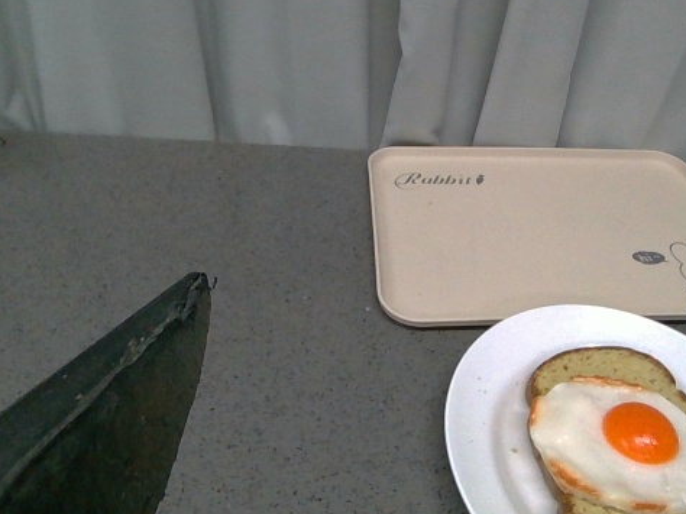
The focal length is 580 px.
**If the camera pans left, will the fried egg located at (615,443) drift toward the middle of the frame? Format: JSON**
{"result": "no"}

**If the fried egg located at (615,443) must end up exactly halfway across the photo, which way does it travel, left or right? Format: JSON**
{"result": "left"}

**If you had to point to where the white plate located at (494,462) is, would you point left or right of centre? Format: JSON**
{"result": "right"}

